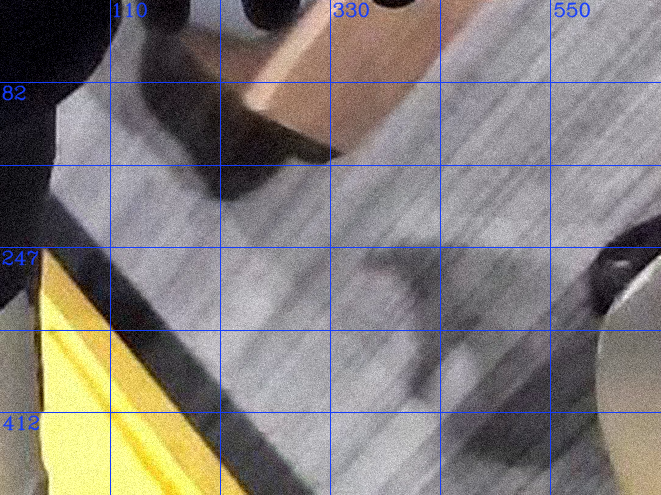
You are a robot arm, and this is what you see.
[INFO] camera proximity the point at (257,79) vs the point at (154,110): the point at (257,79)
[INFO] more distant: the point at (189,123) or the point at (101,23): the point at (189,123)
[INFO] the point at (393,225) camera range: 25.8 inches
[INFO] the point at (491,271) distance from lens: 24.8 inches
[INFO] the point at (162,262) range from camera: 28.8 inches
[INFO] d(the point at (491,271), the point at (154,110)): 14.1 inches
